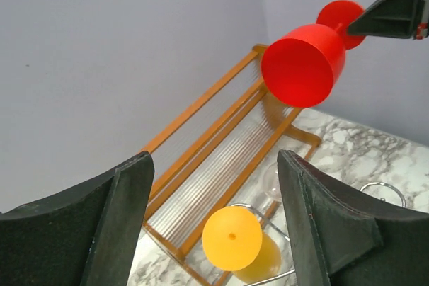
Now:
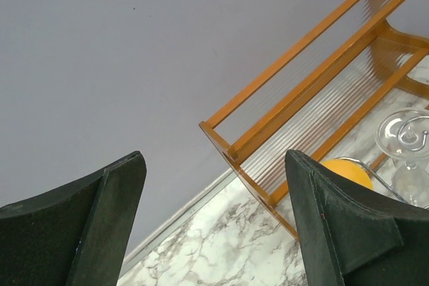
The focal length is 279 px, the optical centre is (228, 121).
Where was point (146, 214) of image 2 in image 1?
out of view
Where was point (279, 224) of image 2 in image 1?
[191, 278]
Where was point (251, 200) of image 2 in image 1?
[162, 257]
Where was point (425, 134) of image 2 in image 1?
hidden
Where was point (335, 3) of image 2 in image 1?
[231, 63]
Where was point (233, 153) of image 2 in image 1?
hidden
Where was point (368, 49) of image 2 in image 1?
[260, 103]
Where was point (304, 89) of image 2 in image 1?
[205, 141]
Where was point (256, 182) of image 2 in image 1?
[164, 236]
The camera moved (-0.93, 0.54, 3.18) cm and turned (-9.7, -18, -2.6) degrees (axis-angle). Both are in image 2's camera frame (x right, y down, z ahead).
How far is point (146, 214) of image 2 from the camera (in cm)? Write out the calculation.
Same point in image 1: out of view, so can't triangulate
Depth by eye ≈ 72.6 cm
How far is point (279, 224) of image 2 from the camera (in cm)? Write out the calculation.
Same point in image 1: (191, 278)
Lens distortion: small
Corrected for the turn = (191, 278) rotated by (9.7, 18, 2.6) degrees = (273, 221)
Disparity in x = 273 − 279 = -6 px, too small to triangulate
Depth by eye ≈ 64.5 cm
